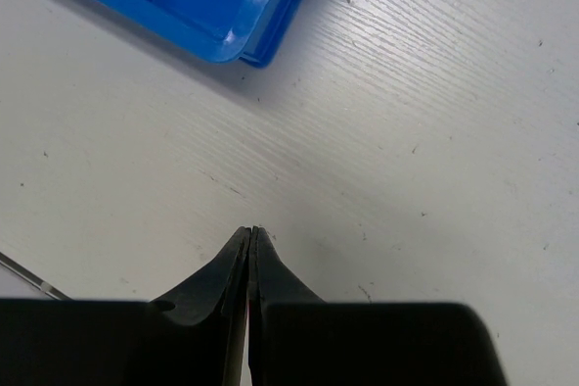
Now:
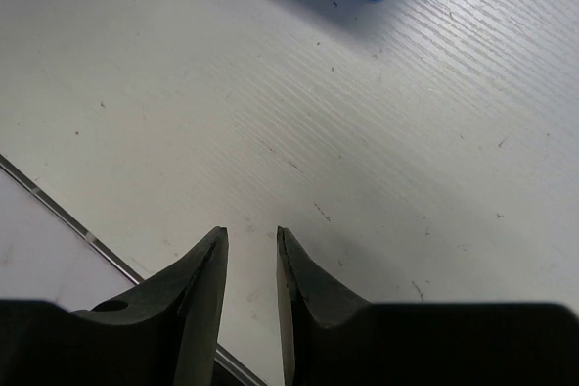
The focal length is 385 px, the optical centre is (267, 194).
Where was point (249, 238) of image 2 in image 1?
hidden
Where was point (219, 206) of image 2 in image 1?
[171, 238]
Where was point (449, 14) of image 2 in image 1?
[352, 43]
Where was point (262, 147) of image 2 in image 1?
[204, 177]
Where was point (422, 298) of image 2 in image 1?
[369, 299]
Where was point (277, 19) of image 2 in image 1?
hidden
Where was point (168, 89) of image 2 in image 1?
[109, 133]
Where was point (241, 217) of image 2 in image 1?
[193, 247]
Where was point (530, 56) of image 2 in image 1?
[425, 72]
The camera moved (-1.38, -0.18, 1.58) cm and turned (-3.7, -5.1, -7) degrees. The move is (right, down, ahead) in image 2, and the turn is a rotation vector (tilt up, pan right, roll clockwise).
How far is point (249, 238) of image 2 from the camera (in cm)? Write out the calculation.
Same point in image 1: hidden, so can't triangulate
Depth ≈ 27.2 cm
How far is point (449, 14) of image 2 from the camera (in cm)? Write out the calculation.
Same point in image 1: (352, 43)
Lens distortion: small
Without the rotation = (352, 43) rotated by (3.7, 5.1, 7) degrees = (412, 23)
Disparity in x = 412 - 449 = -37 px
Pixels from centre = 412 - 267 = 145 px
Depth = (focal length · move right - pixels from centre · move ahead) / disparity = (385 · (-1.38) - 145 · 1.58) / (-37) = (-531.3 - 229.1) / (-37) = -760.4 / (-37) = 20.6 cm
